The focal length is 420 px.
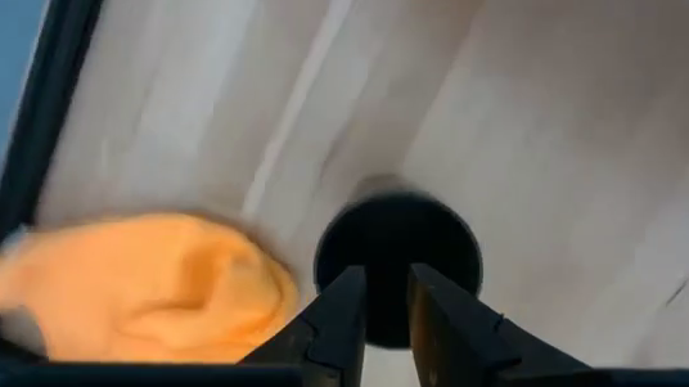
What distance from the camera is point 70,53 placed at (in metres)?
0.303

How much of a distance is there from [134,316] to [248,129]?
0.180m

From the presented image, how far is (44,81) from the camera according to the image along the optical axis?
1.004ft

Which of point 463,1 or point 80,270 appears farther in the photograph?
point 80,270

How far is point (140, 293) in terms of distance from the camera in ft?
1.088

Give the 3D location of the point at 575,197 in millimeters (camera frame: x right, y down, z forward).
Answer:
(171, 3, 304)

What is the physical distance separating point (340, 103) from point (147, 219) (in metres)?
0.168

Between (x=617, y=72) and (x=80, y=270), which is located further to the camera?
(x=80, y=270)

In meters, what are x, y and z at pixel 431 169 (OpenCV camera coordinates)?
(0.064, -0.018, 0.309)

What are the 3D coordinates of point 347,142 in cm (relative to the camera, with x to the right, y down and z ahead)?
(0.2, -3.8, 31.0)

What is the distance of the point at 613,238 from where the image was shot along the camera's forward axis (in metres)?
0.308

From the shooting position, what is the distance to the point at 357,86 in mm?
302

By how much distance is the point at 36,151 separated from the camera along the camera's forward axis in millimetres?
316

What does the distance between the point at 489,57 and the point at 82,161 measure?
0.313 m

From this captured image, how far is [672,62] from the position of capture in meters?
0.284

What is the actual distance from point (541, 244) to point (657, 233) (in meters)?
0.086

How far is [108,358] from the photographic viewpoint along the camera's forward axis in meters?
0.337

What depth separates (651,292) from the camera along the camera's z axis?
31.3cm

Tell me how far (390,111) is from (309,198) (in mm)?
89

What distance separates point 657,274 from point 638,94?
137mm
